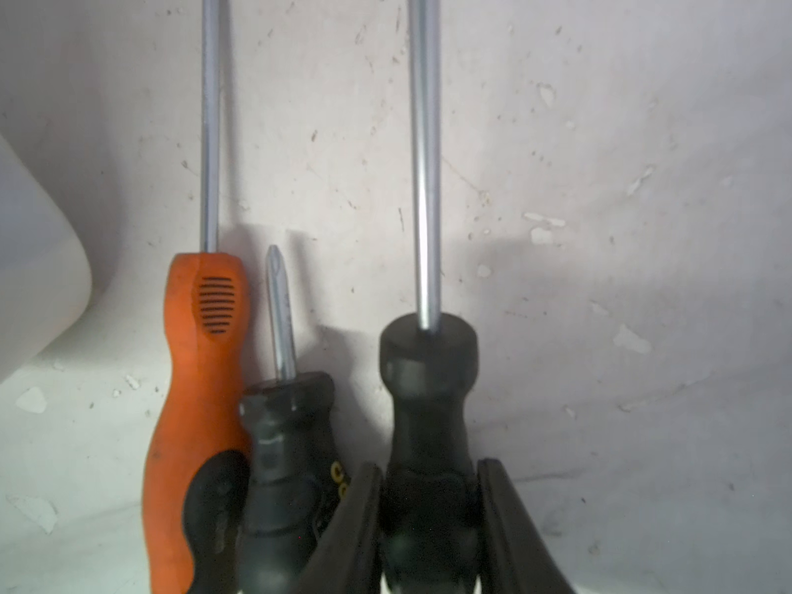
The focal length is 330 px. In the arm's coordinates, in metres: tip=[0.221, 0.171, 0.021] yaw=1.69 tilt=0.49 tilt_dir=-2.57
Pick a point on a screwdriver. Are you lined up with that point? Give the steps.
Screwdriver: pixel (197, 459)
Spot straight below the gripper: (430, 482)
Gap right in the image ≈ -0.064 m
Gap up in the image ≈ 0.007 m
Image right, in the arm's axes = (cos(yaw), sin(yaw)) = (cos(1.69), sin(1.69)) = (-0.119, 0.993)
Image up, in the arm's axes = (-sin(yaw), cos(yaw)) = (-0.993, -0.119)
Move = gap right · image right + gap up · image up = -0.064 · (-0.119, 0.993) + 0.007 · (-0.993, -0.119) = (0.001, -0.064) m
New position = tip + move = (0.221, 0.171) + (0.001, -0.064) = (0.222, 0.107) m
Length of the move = √(0.001² + (-0.064)²) = 0.064 m
Lined up (within 0.02 m)? 0.064 ≥ 0.02, so no
